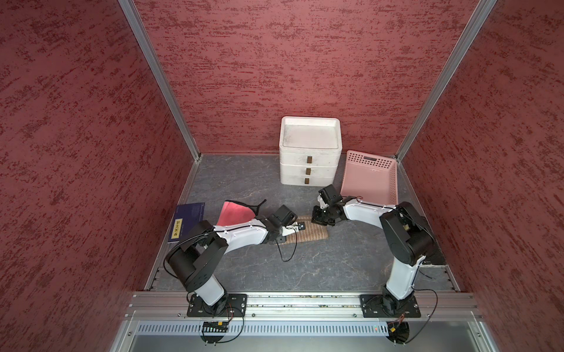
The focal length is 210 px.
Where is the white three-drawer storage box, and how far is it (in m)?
(310, 148), 0.916 m
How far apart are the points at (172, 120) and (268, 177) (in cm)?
54.7
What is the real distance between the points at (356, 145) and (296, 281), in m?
0.795
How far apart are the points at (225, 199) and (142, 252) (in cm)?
38.3
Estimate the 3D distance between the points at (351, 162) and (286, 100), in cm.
48.8
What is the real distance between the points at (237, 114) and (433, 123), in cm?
94.2
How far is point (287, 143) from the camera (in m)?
0.951
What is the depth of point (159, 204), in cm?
92.9
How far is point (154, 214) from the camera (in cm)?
88.8
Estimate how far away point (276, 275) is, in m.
0.821
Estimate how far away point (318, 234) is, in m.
0.906
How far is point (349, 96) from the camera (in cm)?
98.4
